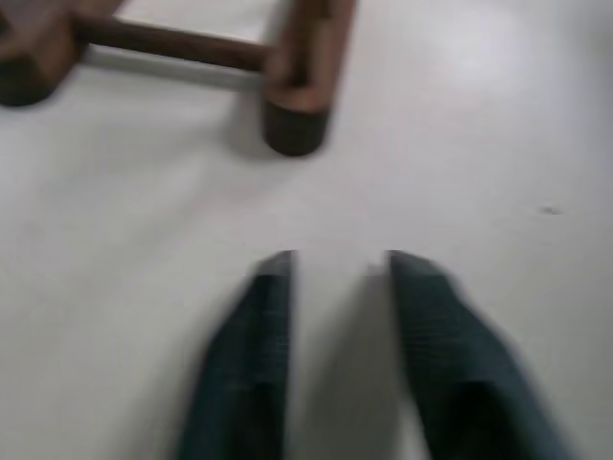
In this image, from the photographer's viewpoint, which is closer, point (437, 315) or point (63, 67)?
point (437, 315)

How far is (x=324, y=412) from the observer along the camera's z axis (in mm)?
84

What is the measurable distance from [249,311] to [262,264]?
0.114 feet

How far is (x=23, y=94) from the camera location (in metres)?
0.12

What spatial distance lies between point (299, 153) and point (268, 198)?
20 mm

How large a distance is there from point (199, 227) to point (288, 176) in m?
0.03

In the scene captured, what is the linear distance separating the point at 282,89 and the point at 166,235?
56mm

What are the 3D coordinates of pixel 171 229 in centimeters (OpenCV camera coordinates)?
(-4.0, 0.0, 11.1)

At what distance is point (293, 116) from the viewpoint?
4.51 inches

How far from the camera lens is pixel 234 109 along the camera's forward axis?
13.7 cm

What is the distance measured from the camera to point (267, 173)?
0.412 feet

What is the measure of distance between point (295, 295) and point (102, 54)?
12.1 centimetres

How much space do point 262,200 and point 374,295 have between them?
45mm

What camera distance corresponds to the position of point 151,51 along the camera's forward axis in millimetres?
132

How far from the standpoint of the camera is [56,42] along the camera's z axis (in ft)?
0.41

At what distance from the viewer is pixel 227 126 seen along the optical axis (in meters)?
0.13

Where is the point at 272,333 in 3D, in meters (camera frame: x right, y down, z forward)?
(-0.007, 0.019, 0.069)

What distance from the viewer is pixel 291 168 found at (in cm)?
12.8

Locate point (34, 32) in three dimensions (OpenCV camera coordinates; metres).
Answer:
(-0.085, -0.061, 0.115)

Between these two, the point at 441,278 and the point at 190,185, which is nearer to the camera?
the point at 441,278

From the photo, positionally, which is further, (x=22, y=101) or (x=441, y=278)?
(x=22, y=101)
